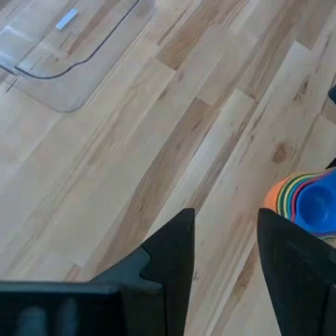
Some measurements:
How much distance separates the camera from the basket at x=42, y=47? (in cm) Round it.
roughly 44 centimetres
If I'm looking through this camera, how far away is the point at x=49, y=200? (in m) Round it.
roughly 0.39 metres
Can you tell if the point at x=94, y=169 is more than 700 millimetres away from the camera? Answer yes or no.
no
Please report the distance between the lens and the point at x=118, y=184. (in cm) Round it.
roughly 41 centimetres
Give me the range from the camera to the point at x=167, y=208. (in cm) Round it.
roughly 40 centimetres
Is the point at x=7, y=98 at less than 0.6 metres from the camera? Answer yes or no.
yes
